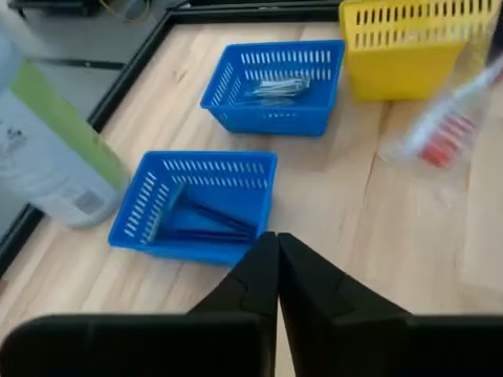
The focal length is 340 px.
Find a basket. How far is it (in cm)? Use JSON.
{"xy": [255, 62], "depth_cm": 44.7}
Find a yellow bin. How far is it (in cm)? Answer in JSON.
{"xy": [406, 36], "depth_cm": 34.1}
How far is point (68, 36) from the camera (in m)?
2.620
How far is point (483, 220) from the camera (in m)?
0.305
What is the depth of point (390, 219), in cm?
32.8
